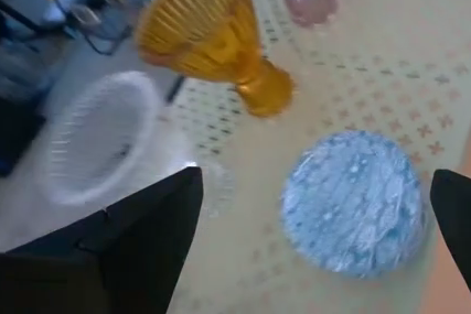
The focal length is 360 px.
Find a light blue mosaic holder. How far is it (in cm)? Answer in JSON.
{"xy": [354, 203], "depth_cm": 15.0}
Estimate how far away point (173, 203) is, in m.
0.086
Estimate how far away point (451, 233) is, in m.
0.095
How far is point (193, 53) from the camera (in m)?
0.182
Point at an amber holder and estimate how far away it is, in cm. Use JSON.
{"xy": [215, 30], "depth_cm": 17.8}
